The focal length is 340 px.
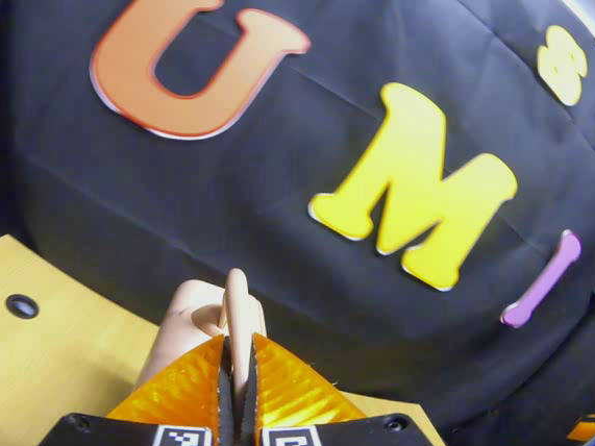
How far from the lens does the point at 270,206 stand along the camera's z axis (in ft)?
1.659

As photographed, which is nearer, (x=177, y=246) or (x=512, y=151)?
(x=177, y=246)

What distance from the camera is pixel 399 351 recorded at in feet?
2.079

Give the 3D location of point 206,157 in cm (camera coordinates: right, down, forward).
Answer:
(-13.3, -10.9, 47.1)

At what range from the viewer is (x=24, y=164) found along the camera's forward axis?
1.316 ft

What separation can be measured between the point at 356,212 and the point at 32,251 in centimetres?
57.3

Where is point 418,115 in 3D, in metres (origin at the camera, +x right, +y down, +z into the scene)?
(0.208, -0.198, 0.507)

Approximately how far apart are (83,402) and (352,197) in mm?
509

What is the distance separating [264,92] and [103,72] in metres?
0.258

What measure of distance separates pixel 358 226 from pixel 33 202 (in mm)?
546

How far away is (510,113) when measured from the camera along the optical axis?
54.8 cm

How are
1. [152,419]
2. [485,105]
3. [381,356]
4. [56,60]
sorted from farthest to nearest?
[381,356] → [485,105] → [56,60] → [152,419]

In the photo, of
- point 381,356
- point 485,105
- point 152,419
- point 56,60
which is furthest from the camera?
point 381,356

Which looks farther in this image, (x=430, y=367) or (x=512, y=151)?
(x=430, y=367)

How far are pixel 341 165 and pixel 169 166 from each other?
0.263m

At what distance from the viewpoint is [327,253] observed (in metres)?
0.538

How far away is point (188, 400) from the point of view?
78 millimetres

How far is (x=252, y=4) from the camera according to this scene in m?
0.428

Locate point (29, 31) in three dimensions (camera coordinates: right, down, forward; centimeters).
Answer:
(-42.9, -35.7, 32.5)

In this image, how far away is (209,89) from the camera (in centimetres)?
44.7

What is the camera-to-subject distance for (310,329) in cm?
57.3

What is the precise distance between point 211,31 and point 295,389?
1.741 feet

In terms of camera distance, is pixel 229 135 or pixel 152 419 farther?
pixel 229 135
